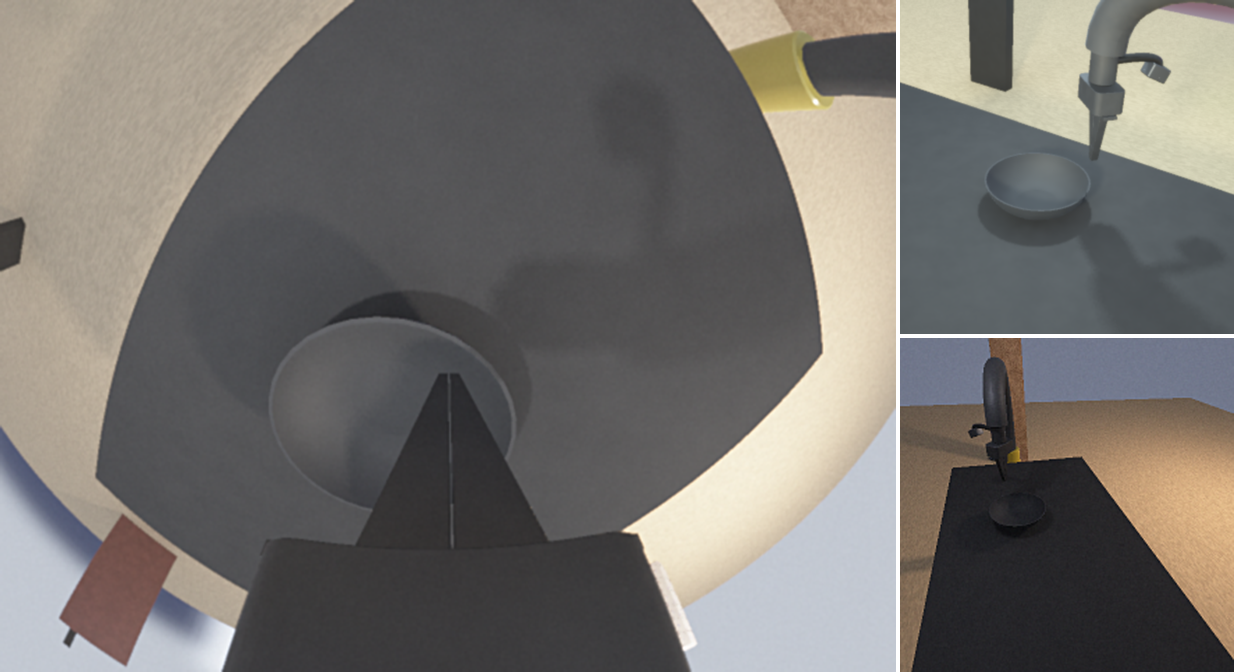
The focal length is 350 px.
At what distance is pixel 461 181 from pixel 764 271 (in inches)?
12.12

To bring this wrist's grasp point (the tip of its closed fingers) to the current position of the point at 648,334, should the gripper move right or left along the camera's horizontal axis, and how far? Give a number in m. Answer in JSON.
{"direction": "right", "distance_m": 0.173}

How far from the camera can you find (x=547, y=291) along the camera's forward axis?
0.253 metres

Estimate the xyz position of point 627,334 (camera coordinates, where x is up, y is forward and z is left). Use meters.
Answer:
(0.002, 0.268, -0.150)

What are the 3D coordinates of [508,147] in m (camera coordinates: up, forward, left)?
(0.127, 0.211, -0.041)

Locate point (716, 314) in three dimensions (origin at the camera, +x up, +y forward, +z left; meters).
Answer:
(0.020, 0.262, -0.254)

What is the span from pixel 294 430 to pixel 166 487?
0.330m

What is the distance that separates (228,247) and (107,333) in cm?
153.7

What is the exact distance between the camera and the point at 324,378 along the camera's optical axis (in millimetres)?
266

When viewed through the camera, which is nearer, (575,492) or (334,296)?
(334,296)

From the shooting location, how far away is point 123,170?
2.522 feet

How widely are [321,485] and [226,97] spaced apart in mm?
1105

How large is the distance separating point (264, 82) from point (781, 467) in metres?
3.278

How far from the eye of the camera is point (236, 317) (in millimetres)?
256

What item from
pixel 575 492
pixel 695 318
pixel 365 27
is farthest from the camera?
pixel 575 492

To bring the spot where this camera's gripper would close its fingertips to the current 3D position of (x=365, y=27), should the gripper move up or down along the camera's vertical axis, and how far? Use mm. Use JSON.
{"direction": "up", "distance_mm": 235}

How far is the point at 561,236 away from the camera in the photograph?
0.236 metres

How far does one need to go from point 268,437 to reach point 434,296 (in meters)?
0.219

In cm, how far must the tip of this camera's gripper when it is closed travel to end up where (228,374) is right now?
23.6

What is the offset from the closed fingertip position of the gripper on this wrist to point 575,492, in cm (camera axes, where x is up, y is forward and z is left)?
(-15.4, 18.9, -14.2)

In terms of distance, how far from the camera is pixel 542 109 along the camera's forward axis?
0.199 m

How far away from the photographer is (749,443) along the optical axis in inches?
52.52

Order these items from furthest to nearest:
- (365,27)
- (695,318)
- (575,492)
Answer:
(575,492)
(695,318)
(365,27)

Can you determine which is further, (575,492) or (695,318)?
(575,492)

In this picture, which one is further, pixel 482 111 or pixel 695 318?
pixel 695 318

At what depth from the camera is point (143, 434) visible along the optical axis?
1.034ft

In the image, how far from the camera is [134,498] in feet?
1.244
